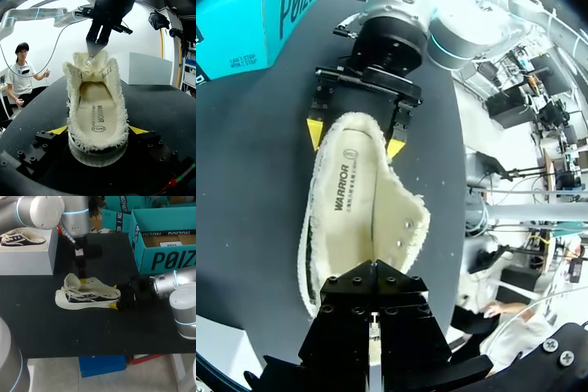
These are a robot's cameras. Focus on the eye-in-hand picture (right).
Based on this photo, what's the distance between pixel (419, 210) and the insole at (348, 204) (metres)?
approx 0.085 m

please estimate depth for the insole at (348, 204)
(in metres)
0.188 m from the camera.

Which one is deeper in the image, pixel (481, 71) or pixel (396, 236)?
Pixel (481, 71) sits farther back.

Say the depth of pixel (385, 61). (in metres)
Estimated at 0.141 m.

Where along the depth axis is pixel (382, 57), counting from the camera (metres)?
Somewhere near 0.133 m.

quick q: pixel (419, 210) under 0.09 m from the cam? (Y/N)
N

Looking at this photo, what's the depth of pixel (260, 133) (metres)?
0.161 m from the camera.

